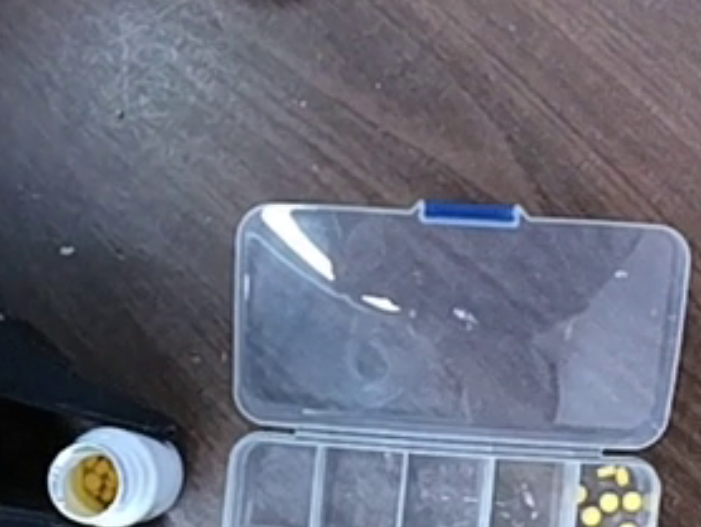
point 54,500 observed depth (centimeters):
22.4
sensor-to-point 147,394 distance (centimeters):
26.7
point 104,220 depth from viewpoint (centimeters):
28.0
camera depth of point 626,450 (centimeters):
24.2
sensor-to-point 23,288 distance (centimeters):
27.7
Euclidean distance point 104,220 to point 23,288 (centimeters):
3.7
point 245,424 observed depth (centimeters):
26.3
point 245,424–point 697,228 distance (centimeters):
15.8
